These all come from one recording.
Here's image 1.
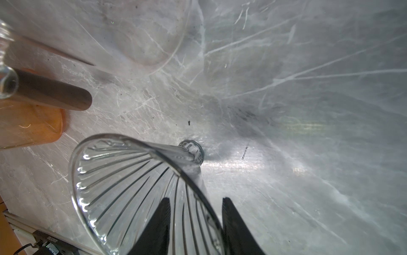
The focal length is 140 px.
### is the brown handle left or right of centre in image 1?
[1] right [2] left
2

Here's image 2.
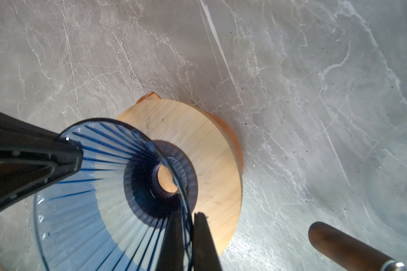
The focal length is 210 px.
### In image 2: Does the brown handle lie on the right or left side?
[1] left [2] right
2

